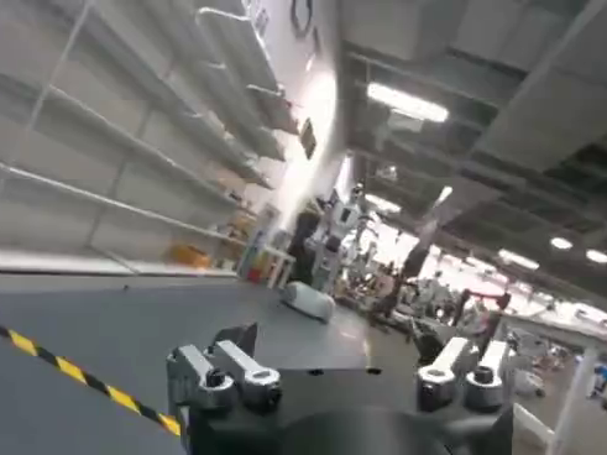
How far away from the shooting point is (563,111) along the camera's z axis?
4.261 metres

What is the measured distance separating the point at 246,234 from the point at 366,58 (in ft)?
10.009

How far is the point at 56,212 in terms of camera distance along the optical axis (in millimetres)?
2012

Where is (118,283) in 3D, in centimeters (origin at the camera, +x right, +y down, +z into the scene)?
(-98.9, 30.1, 221.5)

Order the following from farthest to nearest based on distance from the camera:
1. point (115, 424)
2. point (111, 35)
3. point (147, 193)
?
point (147, 193) → point (111, 35) → point (115, 424)

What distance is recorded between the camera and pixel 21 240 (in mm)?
1880

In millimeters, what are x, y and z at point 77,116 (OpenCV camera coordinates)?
(-1034, -506, 1913)

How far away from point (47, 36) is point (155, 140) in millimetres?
995

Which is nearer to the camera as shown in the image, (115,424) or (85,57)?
(115,424)

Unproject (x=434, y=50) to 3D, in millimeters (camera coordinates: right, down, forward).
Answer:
(1580, -2129, 4882)

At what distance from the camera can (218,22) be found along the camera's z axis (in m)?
2.561

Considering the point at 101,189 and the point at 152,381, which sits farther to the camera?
the point at 101,189

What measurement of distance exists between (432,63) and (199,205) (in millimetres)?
3674

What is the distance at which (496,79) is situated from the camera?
16.314ft

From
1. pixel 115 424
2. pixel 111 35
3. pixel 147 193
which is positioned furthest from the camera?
pixel 147 193

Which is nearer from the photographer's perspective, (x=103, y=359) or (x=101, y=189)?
(x=103, y=359)

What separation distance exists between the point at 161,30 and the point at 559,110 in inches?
159.47

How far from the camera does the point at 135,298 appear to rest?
87.16 inches

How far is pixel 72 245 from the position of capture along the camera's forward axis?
7.229 feet

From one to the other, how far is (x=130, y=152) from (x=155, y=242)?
0.828 meters

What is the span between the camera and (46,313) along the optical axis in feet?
4.880

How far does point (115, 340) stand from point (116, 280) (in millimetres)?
737

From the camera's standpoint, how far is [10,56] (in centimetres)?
146.5
